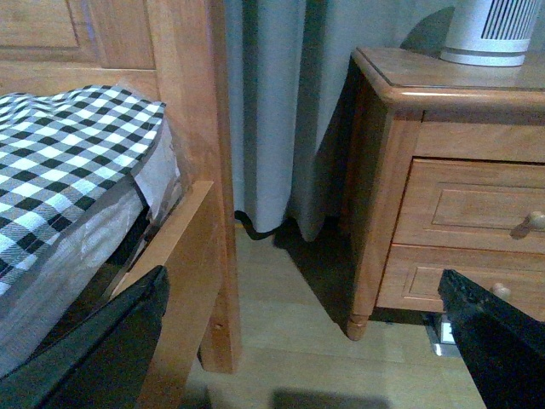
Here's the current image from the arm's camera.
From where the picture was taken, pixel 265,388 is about 23.6 inches away.
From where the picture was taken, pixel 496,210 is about 18.7 inches away.
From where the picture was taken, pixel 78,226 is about 8.7 inches away.
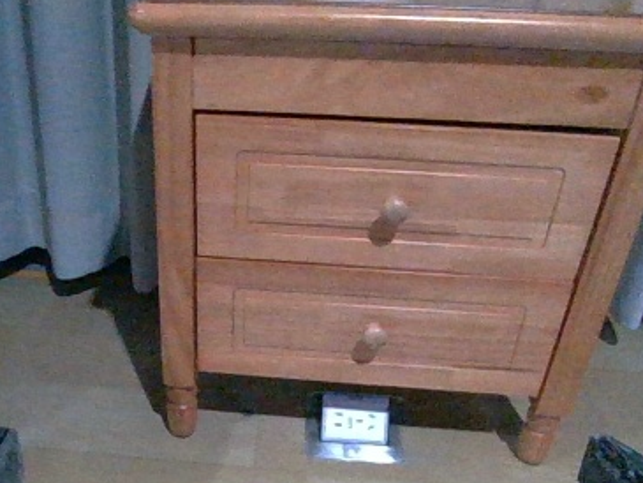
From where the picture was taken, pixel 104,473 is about 30.0 inches away.
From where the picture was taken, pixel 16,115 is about 40.0 inches away.
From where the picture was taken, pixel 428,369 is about 28.3 inches away.
